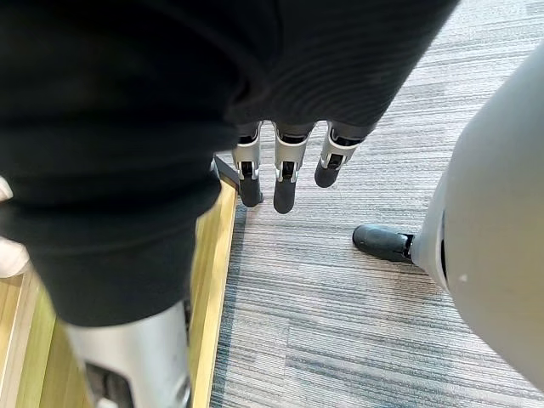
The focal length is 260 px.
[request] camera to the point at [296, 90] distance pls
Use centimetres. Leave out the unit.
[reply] 6.2
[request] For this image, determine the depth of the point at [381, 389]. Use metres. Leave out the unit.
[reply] 0.469
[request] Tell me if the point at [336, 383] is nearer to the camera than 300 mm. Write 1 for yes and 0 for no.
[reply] 0
